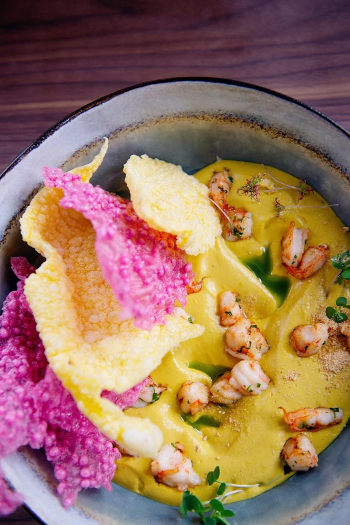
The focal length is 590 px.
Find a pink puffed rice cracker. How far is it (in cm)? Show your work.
Position in the image: (129, 250)
Edges: (47, 167), (173, 311)
Size in pixels = √((173 - 47)² + (311 - 167)²) = 191 px
Real size ≈ 9.7 cm
Distance from the camera = focal length · real size / size in pixels = 590 · 9.7 / 191 = 30.0 cm
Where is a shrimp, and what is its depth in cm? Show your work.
Position in the image: (312, 418)
Edges: (283, 419), (342, 417)
Size in pixels = √((342 - 283)² + (419 - 417)²) = 59 px
Real size ≈ 3.1 cm
Distance from the camera = focal length · real size / size in pixels = 590 · 3.1 / 59 = 31.0 cm
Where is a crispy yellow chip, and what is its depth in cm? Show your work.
Position in the image: (90, 323)
Edges: (37, 197), (149, 454)
Size in pixels = √((149 - 37)² + (454 - 197)²) = 280 px
Real size ≈ 14.0 cm
Distance from the camera = focal length · real size / size in pixels = 590 · 14.0 / 280 = 29.5 cm
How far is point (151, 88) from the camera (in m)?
0.32
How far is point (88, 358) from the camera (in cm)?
28.9
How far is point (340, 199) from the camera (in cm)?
33.3
